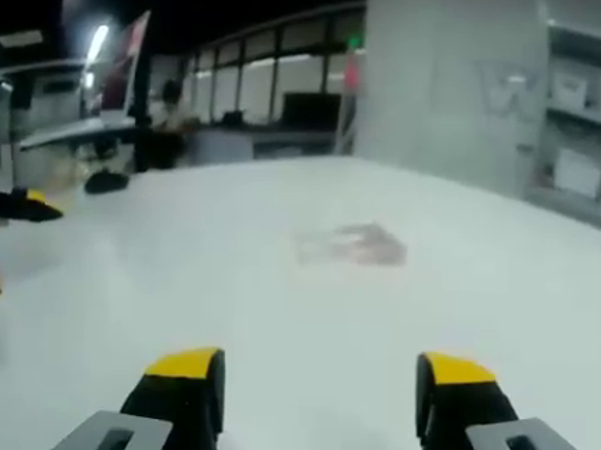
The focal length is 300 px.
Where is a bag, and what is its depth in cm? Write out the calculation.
Pixel: (349, 245)
Opposite edges: (297, 243), (403, 243)
Size in pixels = 403 - 297 = 106 px
Actual size ~ 14.0 cm
Distance = focal length * actual size / size in pixels = 300 * 14.0 / 106 = 39.6 cm
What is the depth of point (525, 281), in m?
0.307
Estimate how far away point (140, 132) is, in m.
0.674
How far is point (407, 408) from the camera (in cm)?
14.9
